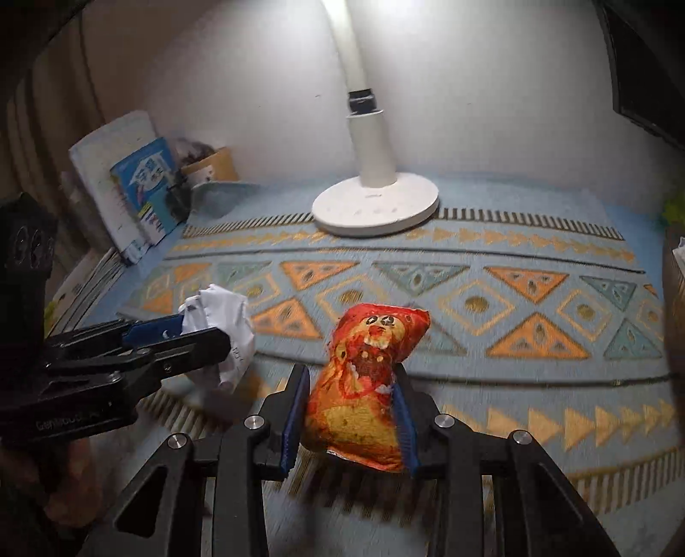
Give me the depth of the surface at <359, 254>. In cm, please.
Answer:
~24.9 cm
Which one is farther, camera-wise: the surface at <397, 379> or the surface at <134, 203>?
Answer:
the surface at <134, 203>
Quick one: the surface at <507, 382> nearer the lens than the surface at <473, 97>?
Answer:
yes
